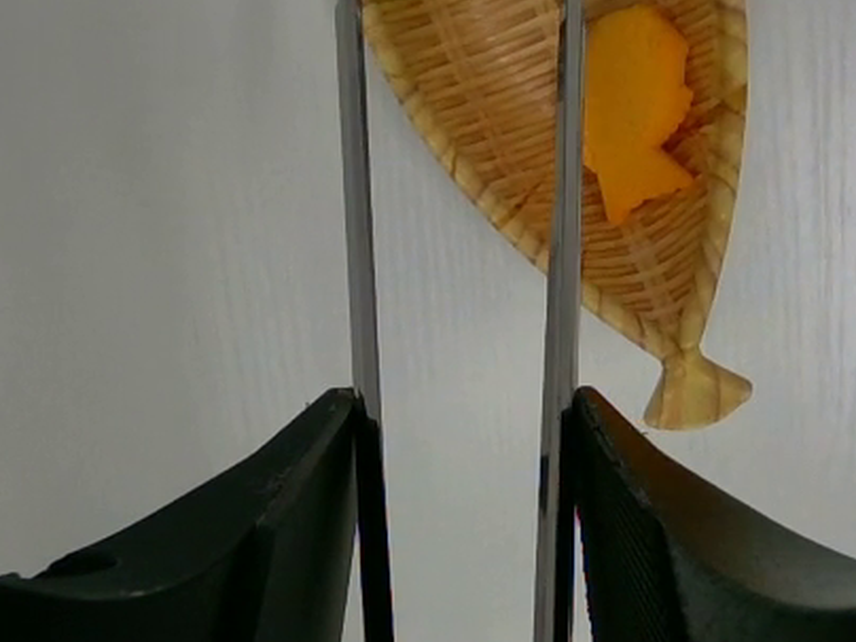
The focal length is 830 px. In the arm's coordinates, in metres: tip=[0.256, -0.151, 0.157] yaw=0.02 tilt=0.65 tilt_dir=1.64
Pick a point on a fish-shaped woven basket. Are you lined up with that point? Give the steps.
Fish-shaped woven basket: at (467, 47)
Spot straight below the gripper: (483, 268)
Offset right in the image ≈ -0.005 m
Offset up in the image ≈ 0.072 m
Image right, in the arm's axes = (cos(yaw), sin(yaw)) = (cos(0.02), sin(0.02)) = (1.000, 0.020)
Image up, in the arm's axes = (-sin(yaw), cos(yaw)) = (-0.020, 1.000)
Move = offset right × image right + offset up × image up = -0.005 × (1.000, 0.020) + 0.072 × (-0.020, 1.000) = (-0.006, 0.072) m
New position = tip + move = (0.256, -0.151) + (-0.006, 0.072) = (0.250, -0.079) m
Length of the move = √((-0.006)² + 0.072²) = 0.072 m
Lined up (within 0.02 m)? 0.072 ≥ 0.02, so no
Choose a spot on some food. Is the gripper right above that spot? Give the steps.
Food: at (636, 47)
Spot straight below the gripper: (483, 268)
Offset right in the image ≈ 0.046 m
Offset up in the image ≈ 0.070 m
Image right, in the arm's axes = (cos(yaw), sin(yaw)) = (cos(0.02), sin(0.02)) = (1.000, 0.020)
Image up, in the arm's axes = (-sin(yaw), cos(yaw)) = (-0.020, 1.000)
Move = offset right × image right + offset up × image up = 0.046 × (1.000, 0.020) + 0.070 × (-0.020, 1.000) = (0.045, 0.071) m
New position = tip + move = (0.256, -0.151) + (0.045, 0.071) = (0.301, -0.080) m
Length of the move = √(0.045² + 0.071²) = 0.084 m
Lined up (within 0.02 m)? 0.084 ≥ 0.02, so no
